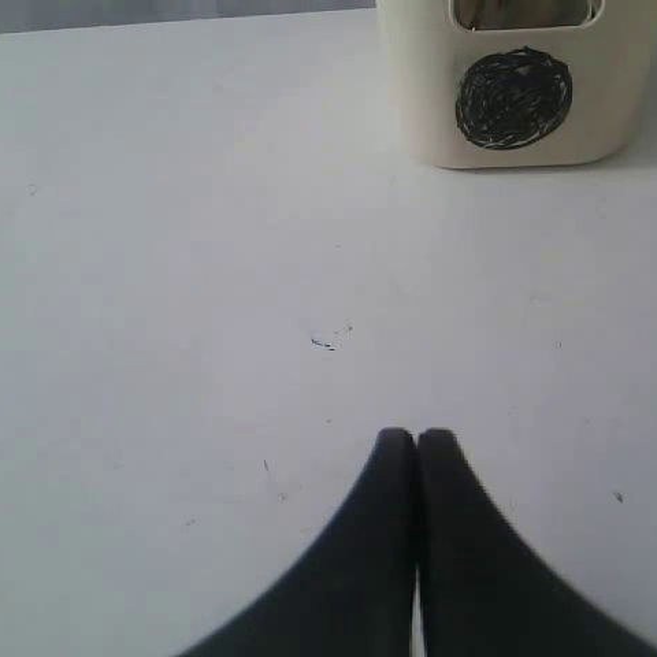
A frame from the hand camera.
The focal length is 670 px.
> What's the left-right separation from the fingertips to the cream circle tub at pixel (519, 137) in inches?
right by 2.4
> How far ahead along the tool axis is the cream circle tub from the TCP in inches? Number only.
11.3
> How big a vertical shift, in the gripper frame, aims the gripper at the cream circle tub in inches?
up by 0.9
